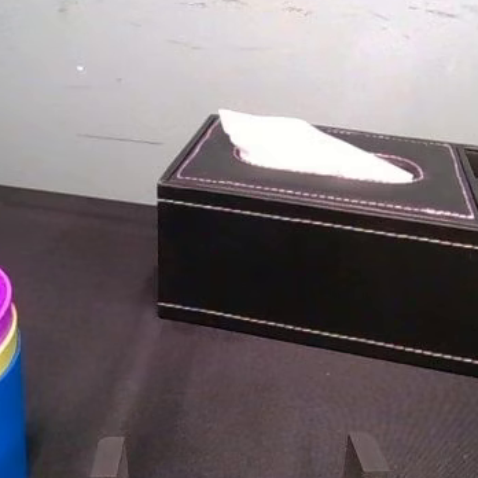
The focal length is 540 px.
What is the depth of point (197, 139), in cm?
35.2
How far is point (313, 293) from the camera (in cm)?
31.1
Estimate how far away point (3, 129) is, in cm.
76.1
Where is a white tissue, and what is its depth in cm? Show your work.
Location: (271, 142)
Edges: (312, 174), (318, 130)
Apparent span = √((318 - 312)² + (174 - 130)²) = 44 px
True span ≈ 2.7 cm
Depth = focal length · true span / apparent span = 540 · 2.7 / 44 = 33.1 cm
